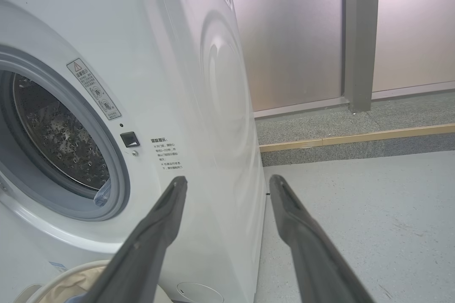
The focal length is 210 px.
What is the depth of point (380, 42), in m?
0.953
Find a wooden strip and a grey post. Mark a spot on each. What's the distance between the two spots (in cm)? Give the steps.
Wooden strip: pixel (339, 140), depth: about 88.1 cm
Grey post: pixel (358, 53), depth: about 91.8 cm
Difference in the image plane: about 40.8 cm
Depth difference = 91.8 - 88.1 = 3.7 cm
Total distance = sqrt(difference in the image plane^2 + depth difference^2) = sqrt(40.8^2 + 3.7^2) = 41.0 cm
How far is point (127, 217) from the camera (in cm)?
40.0
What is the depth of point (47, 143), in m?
0.490
